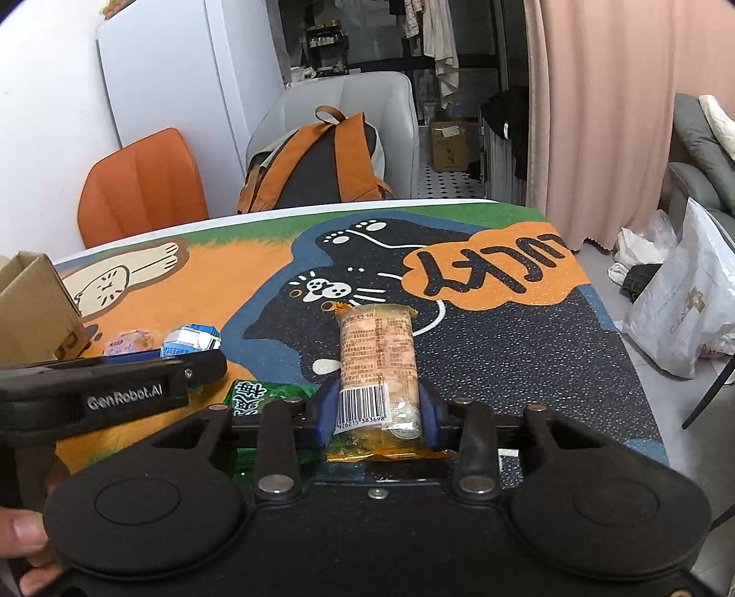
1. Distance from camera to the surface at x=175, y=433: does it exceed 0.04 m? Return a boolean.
true
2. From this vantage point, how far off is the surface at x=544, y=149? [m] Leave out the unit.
1.2
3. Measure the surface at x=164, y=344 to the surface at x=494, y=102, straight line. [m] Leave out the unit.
1.7
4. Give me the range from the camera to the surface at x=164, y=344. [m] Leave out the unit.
0.2
